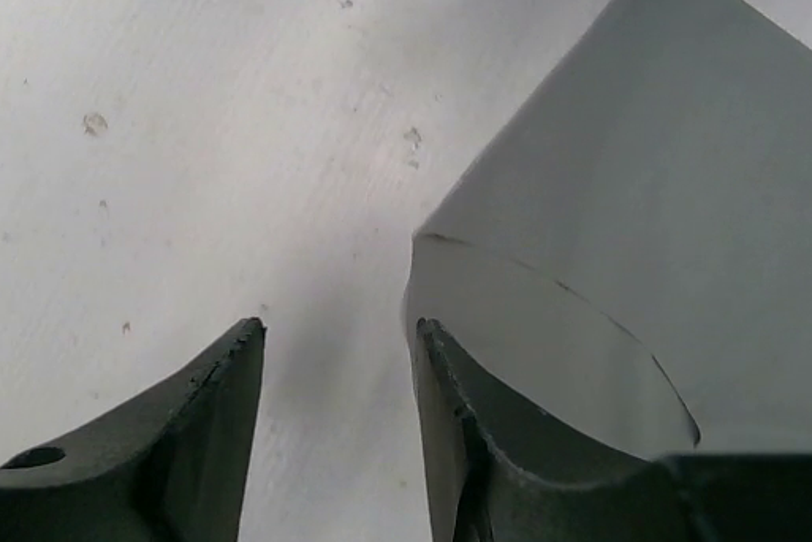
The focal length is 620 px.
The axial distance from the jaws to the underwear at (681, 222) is 5.5 cm.
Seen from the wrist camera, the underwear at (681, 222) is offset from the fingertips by 11.0 cm to the right.
